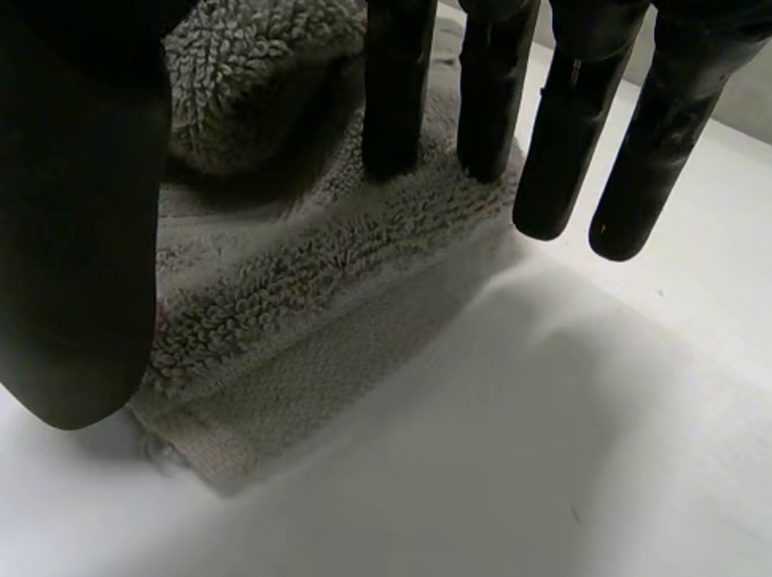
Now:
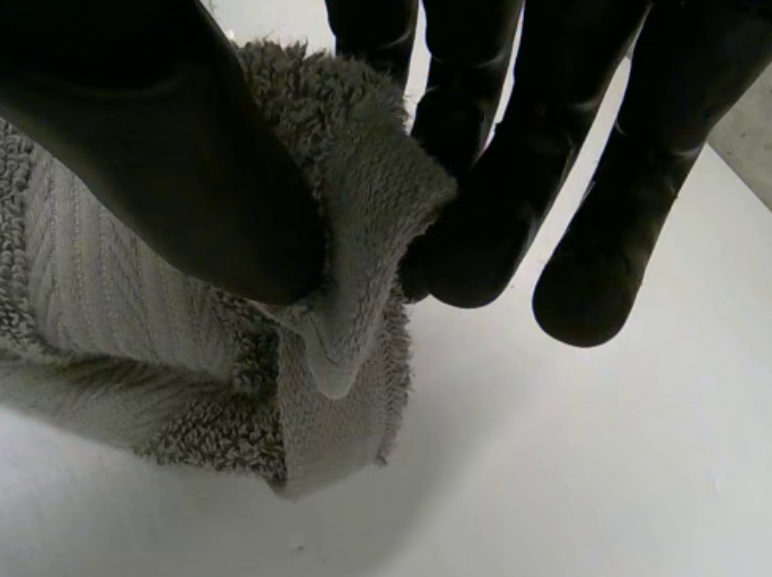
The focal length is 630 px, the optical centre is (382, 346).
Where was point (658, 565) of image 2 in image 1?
out of view
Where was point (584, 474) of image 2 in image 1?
out of view
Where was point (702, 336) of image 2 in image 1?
out of view
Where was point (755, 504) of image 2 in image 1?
out of view
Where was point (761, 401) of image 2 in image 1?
out of view
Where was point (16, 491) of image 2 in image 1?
[697, 478]
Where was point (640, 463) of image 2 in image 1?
out of view
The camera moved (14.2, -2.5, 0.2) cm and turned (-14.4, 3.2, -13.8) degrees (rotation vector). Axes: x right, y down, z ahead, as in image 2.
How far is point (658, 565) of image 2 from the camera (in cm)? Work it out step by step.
Same point in image 1: out of view, so can't triangulate
Depth ≈ 23.3 cm
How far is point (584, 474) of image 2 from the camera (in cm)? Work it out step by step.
Same point in image 1: out of view, so can't triangulate
Depth ≈ 24.1 cm
